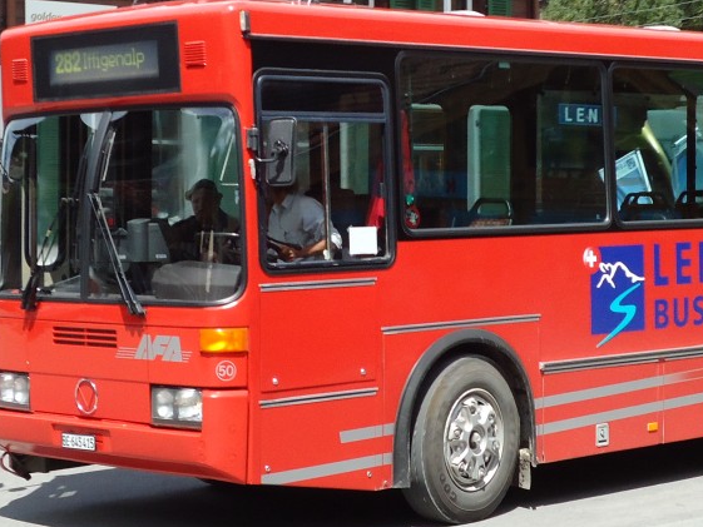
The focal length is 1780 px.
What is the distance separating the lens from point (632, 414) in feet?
34.9

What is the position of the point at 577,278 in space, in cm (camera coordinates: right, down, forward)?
(131, 9, 1032)

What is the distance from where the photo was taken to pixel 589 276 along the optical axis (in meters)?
10.4

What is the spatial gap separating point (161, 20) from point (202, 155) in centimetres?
73

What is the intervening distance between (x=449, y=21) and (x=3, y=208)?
263 centimetres

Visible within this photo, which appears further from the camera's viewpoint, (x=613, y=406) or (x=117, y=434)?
(x=613, y=406)

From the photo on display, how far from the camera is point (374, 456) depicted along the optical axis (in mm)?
9119

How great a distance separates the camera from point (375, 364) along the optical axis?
9.14m

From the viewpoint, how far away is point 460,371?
9.56 meters

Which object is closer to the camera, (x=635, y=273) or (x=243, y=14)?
(x=243, y=14)

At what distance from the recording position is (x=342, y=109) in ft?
29.8

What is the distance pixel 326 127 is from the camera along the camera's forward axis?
9014 mm

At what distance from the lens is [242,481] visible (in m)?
8.52

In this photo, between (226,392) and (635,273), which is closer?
(226,392)

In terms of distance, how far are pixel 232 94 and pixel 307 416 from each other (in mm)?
1627

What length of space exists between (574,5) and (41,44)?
57.5 m

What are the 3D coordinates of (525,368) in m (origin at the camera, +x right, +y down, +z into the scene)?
(0.97, 0.58, 9.93)

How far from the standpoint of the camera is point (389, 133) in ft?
30.5

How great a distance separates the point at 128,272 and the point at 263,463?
3.91 feet

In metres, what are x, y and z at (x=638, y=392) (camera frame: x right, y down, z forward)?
(1.71, 0.77, 10.68)

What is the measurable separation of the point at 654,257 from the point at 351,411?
2.69 m
